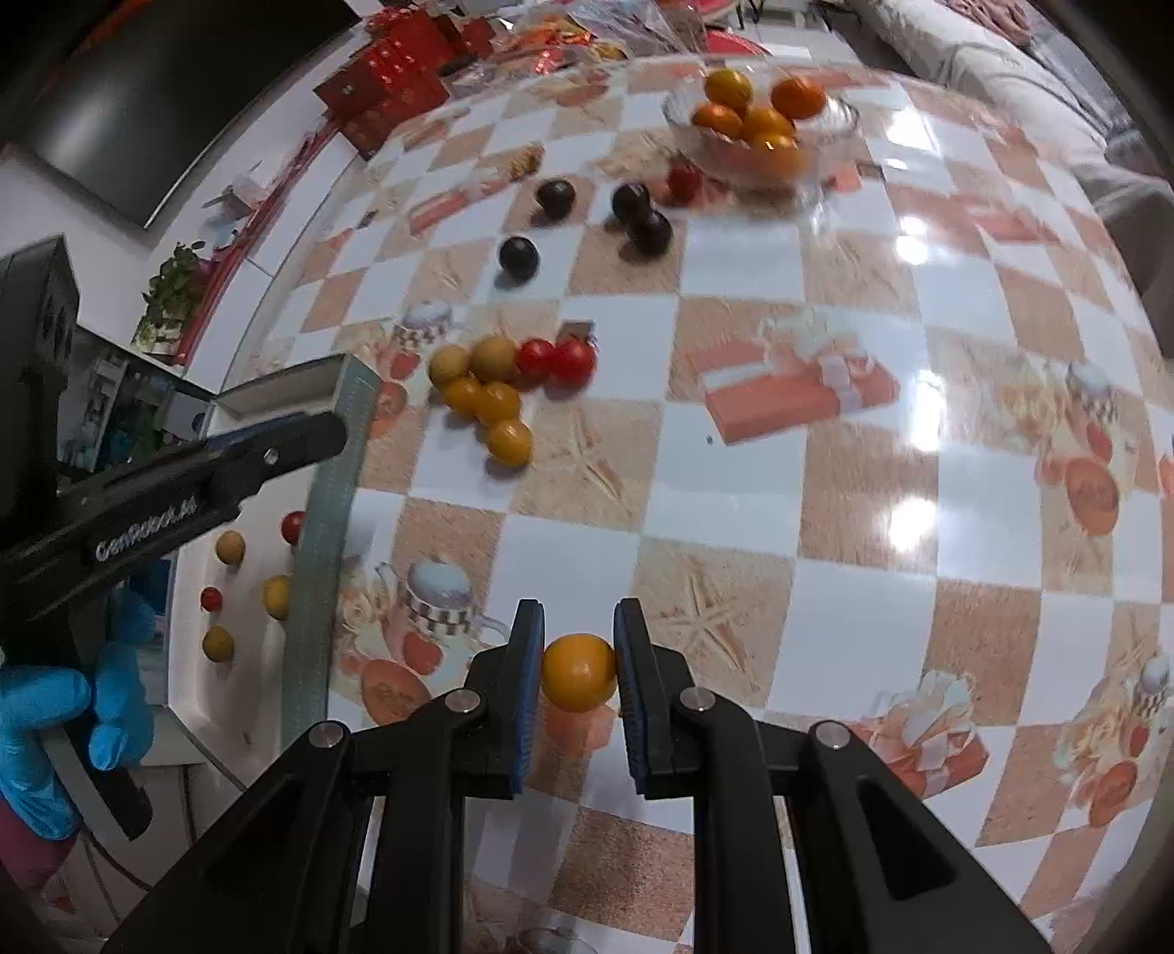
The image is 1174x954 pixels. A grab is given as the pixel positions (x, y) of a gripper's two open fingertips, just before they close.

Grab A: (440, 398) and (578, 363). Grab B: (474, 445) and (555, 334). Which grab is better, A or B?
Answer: B

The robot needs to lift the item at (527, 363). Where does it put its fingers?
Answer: [[449, 436], [561, 327]]

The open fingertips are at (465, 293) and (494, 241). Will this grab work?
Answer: No

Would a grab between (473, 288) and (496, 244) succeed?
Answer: No

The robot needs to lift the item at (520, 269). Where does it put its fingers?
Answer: [[492, 283], [554, 245]]

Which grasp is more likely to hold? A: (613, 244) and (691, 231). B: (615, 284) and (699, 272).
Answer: A

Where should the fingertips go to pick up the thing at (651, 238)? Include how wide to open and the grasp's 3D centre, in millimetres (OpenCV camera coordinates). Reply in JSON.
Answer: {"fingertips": [[619, 244], [685, 231]], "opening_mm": 39, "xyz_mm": [43, -151, 225]}

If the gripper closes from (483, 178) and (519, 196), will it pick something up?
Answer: No

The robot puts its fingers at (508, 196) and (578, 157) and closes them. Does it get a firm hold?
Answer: No

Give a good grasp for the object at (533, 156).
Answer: [[497, 186], [563, 148]]

